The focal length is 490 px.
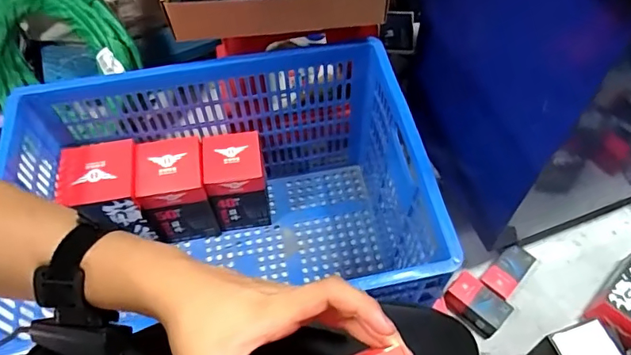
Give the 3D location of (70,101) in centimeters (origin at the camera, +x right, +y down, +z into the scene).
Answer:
(-44.5, -13.9, 89.0)

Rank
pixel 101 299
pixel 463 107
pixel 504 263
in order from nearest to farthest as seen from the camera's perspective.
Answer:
pixel 101 299, pixel 504 263, pixel 463 107

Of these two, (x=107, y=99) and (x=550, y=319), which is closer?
(x=107, y=99)

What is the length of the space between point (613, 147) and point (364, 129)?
0.85m

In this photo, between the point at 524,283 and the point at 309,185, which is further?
the point at 309,185

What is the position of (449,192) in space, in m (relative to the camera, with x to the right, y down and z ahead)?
(0.349, 0.040, 1.271)

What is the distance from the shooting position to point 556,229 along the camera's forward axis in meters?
1.12

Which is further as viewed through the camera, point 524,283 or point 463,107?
point 463,107

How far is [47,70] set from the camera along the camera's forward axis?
128.6cm

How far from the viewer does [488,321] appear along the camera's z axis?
1001 mm

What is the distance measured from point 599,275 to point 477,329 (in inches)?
13.12

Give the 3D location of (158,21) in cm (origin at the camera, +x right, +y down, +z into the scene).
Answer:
(-42.4, -42.2, 132.5)

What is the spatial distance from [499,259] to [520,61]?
17.06 inches

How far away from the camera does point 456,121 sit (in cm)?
124.5

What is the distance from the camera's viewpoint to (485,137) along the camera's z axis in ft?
3.91

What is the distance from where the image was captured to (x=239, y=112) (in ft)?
3.33

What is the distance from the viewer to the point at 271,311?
30.9 centimetres

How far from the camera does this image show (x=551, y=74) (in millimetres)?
1013

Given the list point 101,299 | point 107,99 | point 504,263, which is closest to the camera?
point 101,299

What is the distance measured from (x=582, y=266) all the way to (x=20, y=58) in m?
1.50

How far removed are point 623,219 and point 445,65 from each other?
1.890 feet

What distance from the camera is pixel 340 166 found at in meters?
1.26

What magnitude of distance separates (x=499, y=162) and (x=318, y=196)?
44.2 cm
